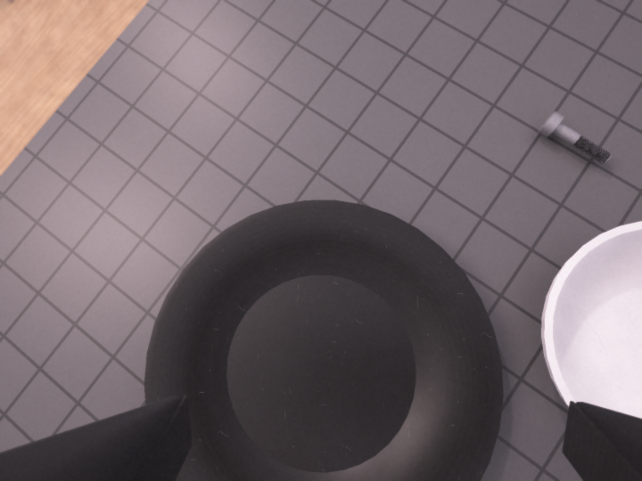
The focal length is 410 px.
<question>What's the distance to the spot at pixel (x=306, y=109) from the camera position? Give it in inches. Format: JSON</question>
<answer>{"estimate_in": 8.3}</answer>
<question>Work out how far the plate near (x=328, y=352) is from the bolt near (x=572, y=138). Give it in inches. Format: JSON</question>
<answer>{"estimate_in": 5.9}</answer>
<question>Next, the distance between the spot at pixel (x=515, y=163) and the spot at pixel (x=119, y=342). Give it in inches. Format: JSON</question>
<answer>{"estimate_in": 8.3}</answer>
